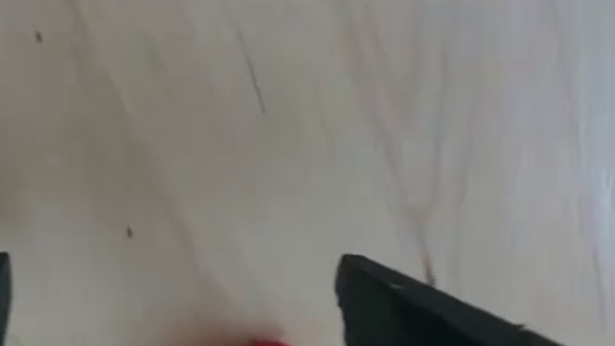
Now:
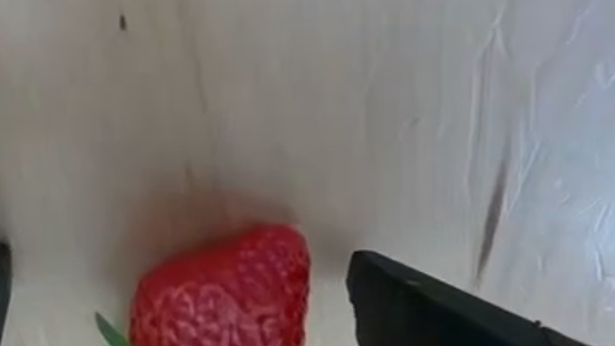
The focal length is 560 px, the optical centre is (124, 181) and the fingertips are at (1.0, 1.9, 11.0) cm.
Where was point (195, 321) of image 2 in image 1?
out of view
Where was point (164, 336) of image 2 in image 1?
out of view
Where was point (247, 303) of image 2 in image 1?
out of view
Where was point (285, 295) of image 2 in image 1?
out of view
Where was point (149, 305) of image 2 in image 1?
out of view
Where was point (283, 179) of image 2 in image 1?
[266, 297]
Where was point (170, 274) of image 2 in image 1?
out of view
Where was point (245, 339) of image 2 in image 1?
out of view
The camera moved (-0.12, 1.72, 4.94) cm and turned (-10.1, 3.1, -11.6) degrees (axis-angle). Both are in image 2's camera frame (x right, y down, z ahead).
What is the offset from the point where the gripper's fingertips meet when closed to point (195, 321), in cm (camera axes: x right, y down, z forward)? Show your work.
In image 1: out of view, so can't triangulate
Depth ≈ 9.9 cm
Right of the camera = (x - centre x) * depth / focal length = (195 - 124) * 9.9 / 560 = 1.3 cm
Down from the camera = (y - centre y) * depth / focal length = (321 - 181) * 9.9 / 560 = 2.5 cm
From the fingertips = (right, down, depth) - fingertips = (1.3, 2.5, 9.9) - (1.0, 1.9, 11.0) = (0.3, 0.6, -1.1) cm
Would closing now pinch that exact spot? yes
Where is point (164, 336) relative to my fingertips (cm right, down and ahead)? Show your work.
In image 1: out of view, so can't triangulate
Depth ≈ 10.1 cm
Right of the camera = (x - centre x) * depth / focal length = (164 - 124) * 10.1 / 560 = 0.7 cm
Down from the camera = (y - centre y) * depth / focal length = (336 - 181) * 10.1 / 560 = 2.8 cm
From the fingertips = (right, down, depth) - fingertips = (0.7, 2.8, 10.1) - (1.0, 1.9, 11.0) = (-0.3, 0.9, -0.9) cm
Would closing now pinch that exact spot? yes
